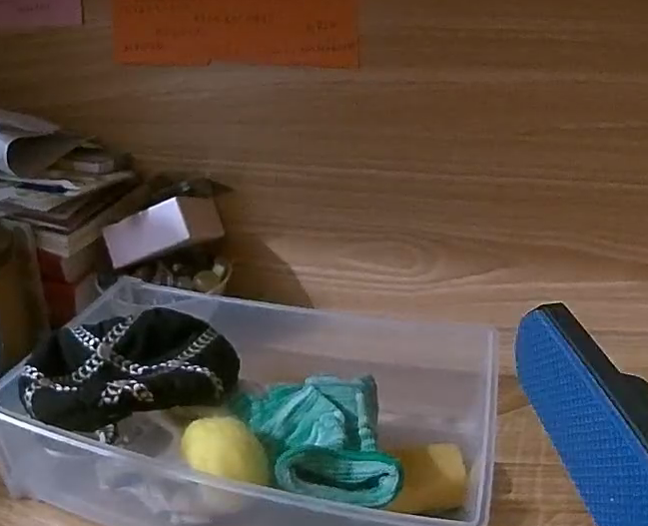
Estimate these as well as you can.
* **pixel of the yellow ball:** (222, 451)
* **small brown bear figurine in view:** no
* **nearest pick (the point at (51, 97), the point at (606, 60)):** the point at (606, 60)
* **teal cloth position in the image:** (332, 432)
